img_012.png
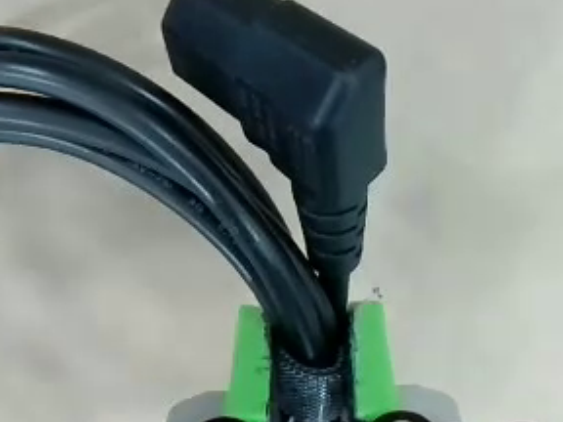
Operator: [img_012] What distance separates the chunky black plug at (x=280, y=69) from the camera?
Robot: I'd estimate 10.5 cm.
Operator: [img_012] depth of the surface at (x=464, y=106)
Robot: The camera is 18.3 cm from the surface at (x=464, y=106).
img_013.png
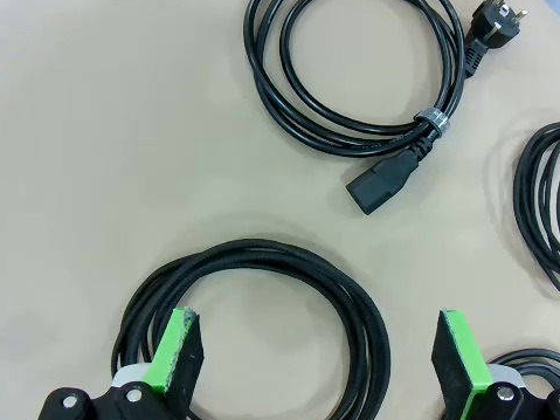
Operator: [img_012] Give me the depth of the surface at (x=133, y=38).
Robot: I'd estimate 17.7 cm.
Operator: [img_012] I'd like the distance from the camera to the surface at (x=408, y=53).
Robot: The depth is 17.8 cm.
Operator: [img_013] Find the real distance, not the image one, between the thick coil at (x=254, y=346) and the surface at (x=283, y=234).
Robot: I get 7.1 cm.
